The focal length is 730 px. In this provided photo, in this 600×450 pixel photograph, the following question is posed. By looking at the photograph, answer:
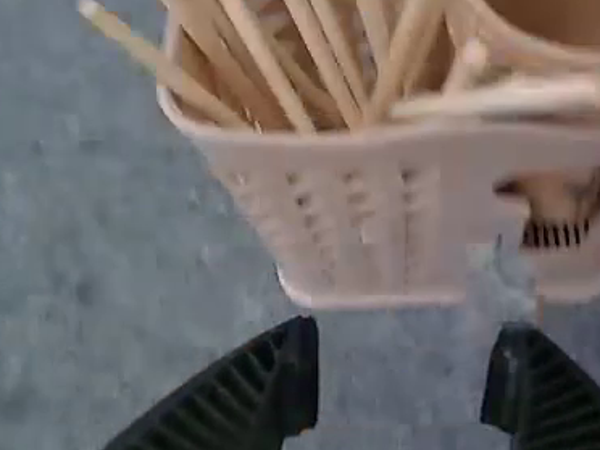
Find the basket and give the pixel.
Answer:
[379,220]

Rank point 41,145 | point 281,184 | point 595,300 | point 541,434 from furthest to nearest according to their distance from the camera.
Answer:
point 41,145
point 595,300
point 281,184
point 541,434

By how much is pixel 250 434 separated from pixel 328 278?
0.203 metres

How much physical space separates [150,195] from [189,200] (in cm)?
2.0

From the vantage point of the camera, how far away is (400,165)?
0.204m

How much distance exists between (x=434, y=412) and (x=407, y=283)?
0.178ft

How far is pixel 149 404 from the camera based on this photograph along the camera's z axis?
32.0 cm

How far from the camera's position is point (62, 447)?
1.045ft

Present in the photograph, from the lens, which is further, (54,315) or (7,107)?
(7,107)

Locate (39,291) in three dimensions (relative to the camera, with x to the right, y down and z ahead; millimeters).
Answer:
(-120, 31, 354)

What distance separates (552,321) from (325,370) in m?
0.102

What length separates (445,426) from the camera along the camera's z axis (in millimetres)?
294

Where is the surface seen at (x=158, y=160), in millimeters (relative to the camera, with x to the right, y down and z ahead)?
(-71, -33, 378)

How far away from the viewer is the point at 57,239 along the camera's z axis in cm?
36.6

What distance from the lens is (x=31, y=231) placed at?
1.215ft

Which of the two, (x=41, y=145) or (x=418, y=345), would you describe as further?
(x=41, y=145)

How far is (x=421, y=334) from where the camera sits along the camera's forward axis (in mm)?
313

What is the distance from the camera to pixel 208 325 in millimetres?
332
